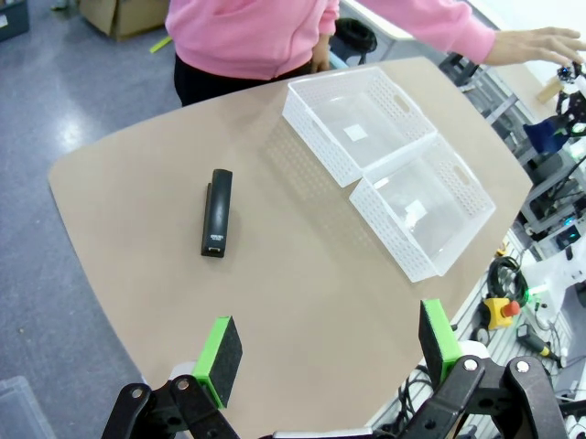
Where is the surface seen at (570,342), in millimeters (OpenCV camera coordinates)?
(1016, 434, 854)

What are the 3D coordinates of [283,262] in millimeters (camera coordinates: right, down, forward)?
(-16, 56, 492)

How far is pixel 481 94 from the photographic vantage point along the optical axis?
10.211 ft

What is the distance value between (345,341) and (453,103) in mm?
857

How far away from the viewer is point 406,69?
3.031 ft

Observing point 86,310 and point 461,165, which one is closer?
point 461,165

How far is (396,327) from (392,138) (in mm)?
424

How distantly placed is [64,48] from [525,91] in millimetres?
2931

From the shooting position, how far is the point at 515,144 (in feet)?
8.848

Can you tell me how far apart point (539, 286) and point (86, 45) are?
2.696 meters

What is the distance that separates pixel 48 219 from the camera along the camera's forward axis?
3.882 feet

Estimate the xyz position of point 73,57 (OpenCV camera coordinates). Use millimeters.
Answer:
(-1422, -1081, 1615)

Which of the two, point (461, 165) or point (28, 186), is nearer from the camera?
point (461, 165)

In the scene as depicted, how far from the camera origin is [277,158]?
0.576m

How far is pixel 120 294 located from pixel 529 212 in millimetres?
2810

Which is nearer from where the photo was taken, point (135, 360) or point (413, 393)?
point (135, 360)

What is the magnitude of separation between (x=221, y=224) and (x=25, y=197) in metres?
1.371

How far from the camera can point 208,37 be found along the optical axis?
1.999ft

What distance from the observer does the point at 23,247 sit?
1.086 m

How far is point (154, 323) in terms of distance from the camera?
1.273 feet

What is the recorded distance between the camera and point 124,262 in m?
0.406

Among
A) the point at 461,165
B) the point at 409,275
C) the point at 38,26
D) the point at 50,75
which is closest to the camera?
the point at 409,275

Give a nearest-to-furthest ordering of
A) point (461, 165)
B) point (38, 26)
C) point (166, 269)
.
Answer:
point (166, 269) → point (461, 165) → point (38, 26)
